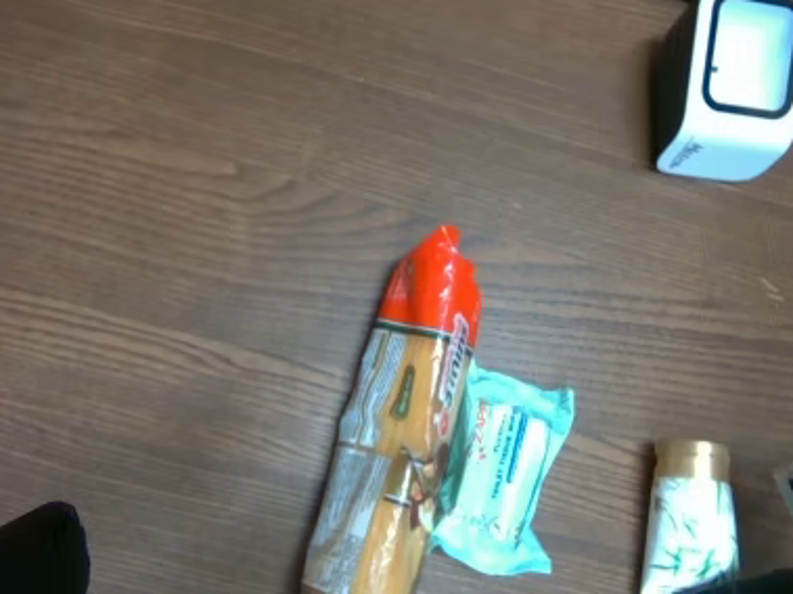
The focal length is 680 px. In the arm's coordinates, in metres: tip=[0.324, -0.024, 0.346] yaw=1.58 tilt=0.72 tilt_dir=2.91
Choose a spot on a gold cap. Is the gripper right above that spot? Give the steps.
Gold cap: pixel (693, 459)
Going straight down, the gripper lands at: (313, 485)
Offset right in the image ≈ 0.246 m
Offset up in the image ≈ 0.019 m
Image right, in the arm's axes = (cos(yaw), sin(yaw)) = (cos(1.58), sin(1.58)) = (-0.009, 1.000)
Image up, in the arm's axes = (-sin(yaw), cos(yaw)) = (-1.000, -0.009)
Move = offset right * image right + offset up * image up = 0.246 * (-0.009, 1.000) + 0.019 * (-1.000, -0.009) = (-0.021, 0.246) m
Goal = tip + move = (0.324, -0.024) + (-0.021, 0.246) = (0.303, 0.222) m
Length of the move = sqrt((-0.021)^2 + 0.246^2) = 0.247 m
Lined up (within 0.02 m)? 0.247 >= 0.02, so no
